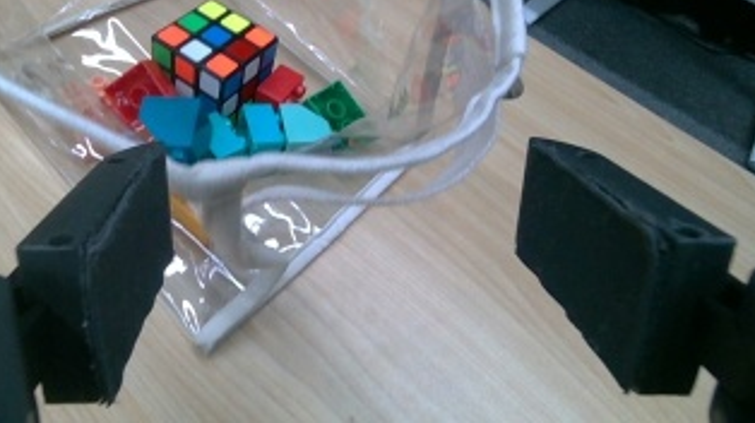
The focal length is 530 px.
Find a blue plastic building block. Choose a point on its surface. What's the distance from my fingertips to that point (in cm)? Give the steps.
Where the fingertips would meet: pixel (343, 165), depth: about 11.2 cm
Blue plastic building block: pixel (174, 116), depth: about 28.2 cm
Ahead = object depth - fingertip depth = 28.2 - 11.2 = 17.0 cm
Right of the fingertips: about -7.8 cm
Down from the fingertips: about -1.6 cm
Distance = sqrt(ahead^2 + right^2 + down^2) = sqrt(17.0^2 + (-7.8)^2 + (-1.6)^2) = 18.8 cm
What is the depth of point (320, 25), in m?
0.42
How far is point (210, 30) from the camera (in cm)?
32.1
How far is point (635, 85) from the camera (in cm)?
159.8
